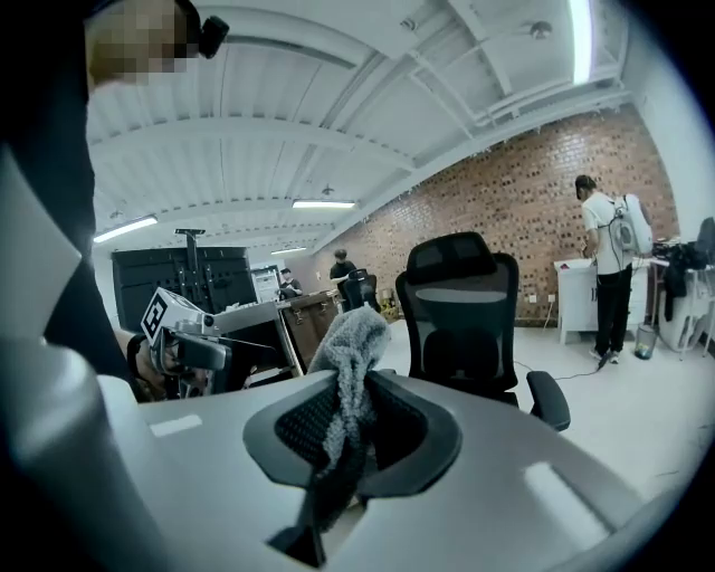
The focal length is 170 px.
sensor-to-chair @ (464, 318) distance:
0.62m
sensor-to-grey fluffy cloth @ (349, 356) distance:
0.10m
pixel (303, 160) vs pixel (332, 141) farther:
Pixel (303, 160)
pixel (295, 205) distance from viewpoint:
2.39m
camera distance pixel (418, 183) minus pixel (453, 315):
1.97m
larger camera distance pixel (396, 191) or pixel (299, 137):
Pixel (396, 191)
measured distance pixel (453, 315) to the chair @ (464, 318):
0.05m
